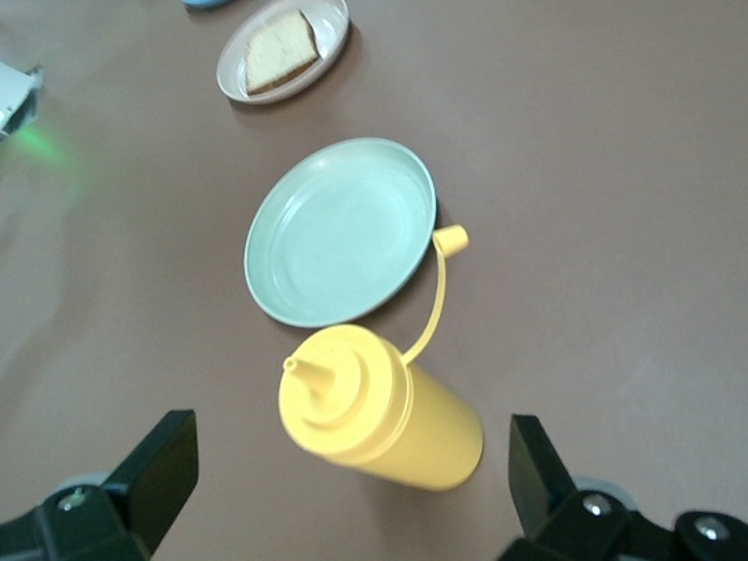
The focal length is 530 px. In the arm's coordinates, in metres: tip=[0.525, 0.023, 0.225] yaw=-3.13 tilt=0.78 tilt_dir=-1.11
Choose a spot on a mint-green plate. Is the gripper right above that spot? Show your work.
Mint-green plate: at (343, 227)
Spot straight below the gripper: (518, 500)
Gap right in the picture ≈ -0.132 m
Gap up in the picture ≈ 0.244 m
Picture right, in the arm's axes = (cos(yaw), sin(yaw)) = (cos(-3.13), sin(-3.13)) = (-1.000, -0.012)
Picture up, in the arm's axes = (-sin(yaw), cos(yaw)) = (0.012, -1.000)
Move = gap right × picture right + gap up × picture up = -0.132 × (-1.000, -0.012) + 0.244 × (0.012, -1.000) = (0.135, -0.242) m
New position = tip + move = (0.525, 0.023) + (0.135, -0.242) = (0.660, -0.219) m
Distance to move = √(0.135² + (-0.242)²) = 0.277 m
Lined up (within 0.02 m)? 0.277 ≥ 0.02, so no
